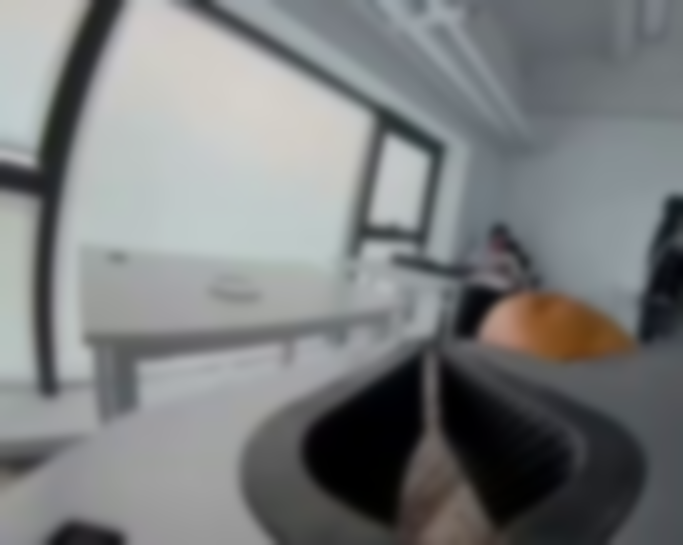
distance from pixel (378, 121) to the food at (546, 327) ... 2.12 m
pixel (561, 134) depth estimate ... 2.56 m
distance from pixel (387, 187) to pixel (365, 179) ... 0.31 m
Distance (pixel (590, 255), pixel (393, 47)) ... 2.66 m
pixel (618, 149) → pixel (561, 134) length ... 0.63 m
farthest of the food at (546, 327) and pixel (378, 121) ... pixel (378, 121)
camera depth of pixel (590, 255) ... 2.52 m
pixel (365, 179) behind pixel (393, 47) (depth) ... 0.56 m
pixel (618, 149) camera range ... 2.20 m
